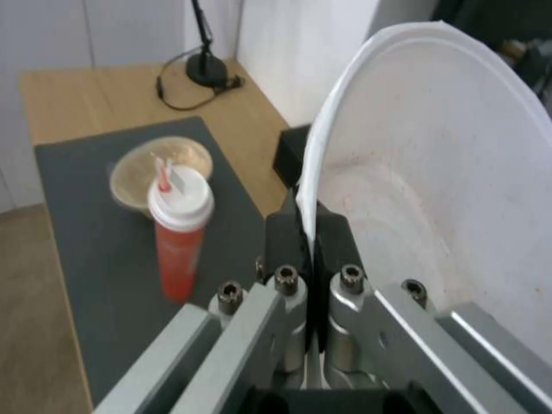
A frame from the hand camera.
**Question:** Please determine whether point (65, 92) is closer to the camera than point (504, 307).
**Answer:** No.

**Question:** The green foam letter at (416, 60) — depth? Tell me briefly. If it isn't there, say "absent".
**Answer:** absent

